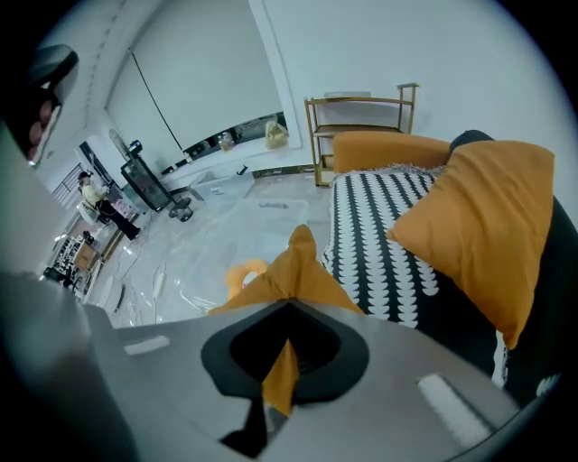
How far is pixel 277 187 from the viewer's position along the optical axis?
51.68 inches

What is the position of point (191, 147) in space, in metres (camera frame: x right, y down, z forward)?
(-1.424, -1.274, 1.623)

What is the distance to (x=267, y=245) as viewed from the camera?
0.874m

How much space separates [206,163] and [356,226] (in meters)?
1.919

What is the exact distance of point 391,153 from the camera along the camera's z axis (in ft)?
1.449

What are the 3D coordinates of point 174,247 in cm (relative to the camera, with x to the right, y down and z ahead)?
(-113.1, 16.2, 116.7)

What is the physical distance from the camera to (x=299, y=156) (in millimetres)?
1229

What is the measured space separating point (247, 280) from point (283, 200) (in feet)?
1.526

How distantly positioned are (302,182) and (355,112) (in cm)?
76.0

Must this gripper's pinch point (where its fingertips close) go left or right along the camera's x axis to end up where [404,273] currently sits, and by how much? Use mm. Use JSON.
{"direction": "right", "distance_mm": 277}

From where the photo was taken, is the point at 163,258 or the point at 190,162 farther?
the point at 190,162

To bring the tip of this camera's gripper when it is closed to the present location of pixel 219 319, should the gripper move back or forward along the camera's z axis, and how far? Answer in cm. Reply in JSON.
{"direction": "back", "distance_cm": 3.7}

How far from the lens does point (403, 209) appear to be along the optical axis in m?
0.350

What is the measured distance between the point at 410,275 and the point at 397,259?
4.9 centimetres

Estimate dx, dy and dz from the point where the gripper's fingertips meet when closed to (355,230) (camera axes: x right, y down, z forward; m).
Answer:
(0.207, -0.057, 0.260)

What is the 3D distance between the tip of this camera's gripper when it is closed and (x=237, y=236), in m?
0.738

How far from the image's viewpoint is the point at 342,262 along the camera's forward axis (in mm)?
327

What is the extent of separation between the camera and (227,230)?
709 mm

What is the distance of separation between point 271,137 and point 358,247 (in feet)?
3.754

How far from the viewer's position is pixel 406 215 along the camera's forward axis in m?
0.276

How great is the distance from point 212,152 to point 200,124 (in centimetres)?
44.4

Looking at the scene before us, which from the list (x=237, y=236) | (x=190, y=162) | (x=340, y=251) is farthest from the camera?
(x=190, y=162)

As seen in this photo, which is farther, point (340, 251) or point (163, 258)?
point (163, 258)

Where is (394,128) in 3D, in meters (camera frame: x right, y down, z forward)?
(0.826, -0.786, 0.724)

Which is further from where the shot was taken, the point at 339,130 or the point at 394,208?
the point at 339,130

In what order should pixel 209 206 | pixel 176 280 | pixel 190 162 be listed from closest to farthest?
pixel 176 280 < pixel 209 206 < pixel 190 162

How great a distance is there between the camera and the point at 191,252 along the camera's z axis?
3.452 feet
